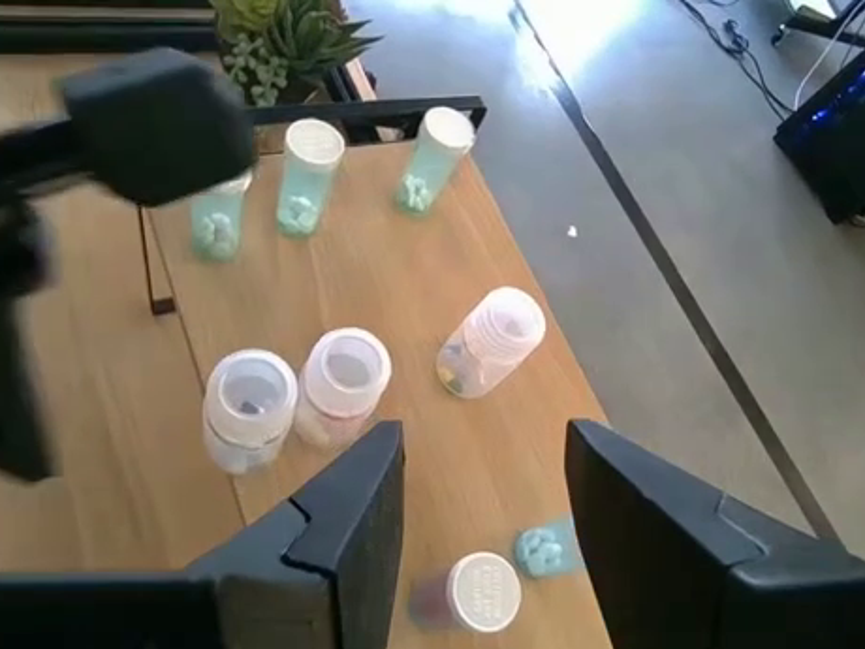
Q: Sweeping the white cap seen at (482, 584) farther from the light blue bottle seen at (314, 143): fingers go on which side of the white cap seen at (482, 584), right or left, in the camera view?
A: Left
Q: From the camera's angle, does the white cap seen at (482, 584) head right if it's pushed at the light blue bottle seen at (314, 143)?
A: No
